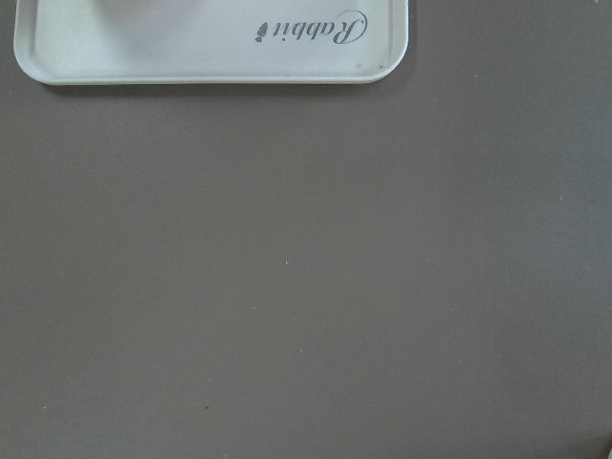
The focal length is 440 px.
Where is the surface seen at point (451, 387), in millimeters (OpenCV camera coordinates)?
(105, 113, 322)

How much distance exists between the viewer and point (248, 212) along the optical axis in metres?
0.339

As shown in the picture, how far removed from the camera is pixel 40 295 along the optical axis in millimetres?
341

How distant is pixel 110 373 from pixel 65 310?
0.059m

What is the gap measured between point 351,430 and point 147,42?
33.2cm

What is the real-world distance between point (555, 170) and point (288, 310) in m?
0.225

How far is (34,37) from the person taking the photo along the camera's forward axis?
0.351 metres

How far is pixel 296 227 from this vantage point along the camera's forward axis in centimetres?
33.6

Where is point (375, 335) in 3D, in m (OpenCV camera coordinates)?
(0.051, 0.076, 0.327)

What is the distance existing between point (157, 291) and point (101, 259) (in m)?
0.050

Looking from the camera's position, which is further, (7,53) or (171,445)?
(7,53)

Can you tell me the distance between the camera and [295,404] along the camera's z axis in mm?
325

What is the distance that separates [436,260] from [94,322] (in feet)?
0.859

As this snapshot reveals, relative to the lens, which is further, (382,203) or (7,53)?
(7,53)

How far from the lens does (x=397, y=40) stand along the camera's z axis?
1.114 ft

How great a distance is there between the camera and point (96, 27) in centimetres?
35.0

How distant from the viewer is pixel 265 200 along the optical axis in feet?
1.113

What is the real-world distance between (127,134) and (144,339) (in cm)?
15.9

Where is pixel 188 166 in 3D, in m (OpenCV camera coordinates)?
(-0.091, -0.050, 0.344)

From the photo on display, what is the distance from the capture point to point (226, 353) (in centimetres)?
33.1
